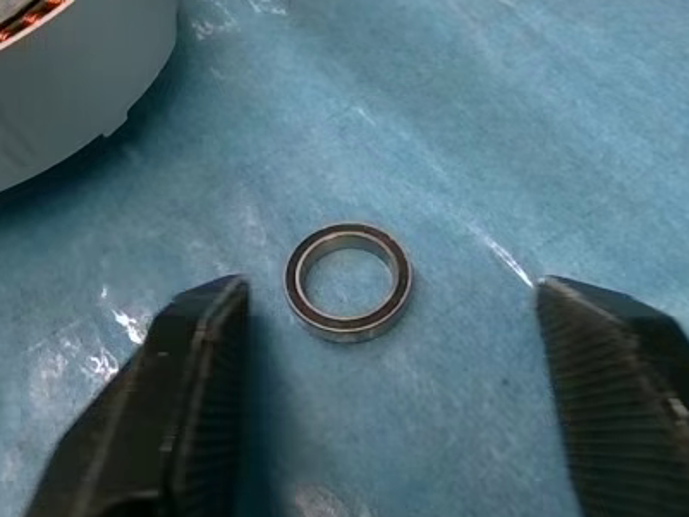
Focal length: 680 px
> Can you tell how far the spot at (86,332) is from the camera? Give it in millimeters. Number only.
104
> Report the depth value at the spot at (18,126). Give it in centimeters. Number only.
10
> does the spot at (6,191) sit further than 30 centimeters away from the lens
no
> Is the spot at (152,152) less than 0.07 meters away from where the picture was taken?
no
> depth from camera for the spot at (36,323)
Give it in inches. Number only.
4
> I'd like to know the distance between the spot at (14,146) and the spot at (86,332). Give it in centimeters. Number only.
3
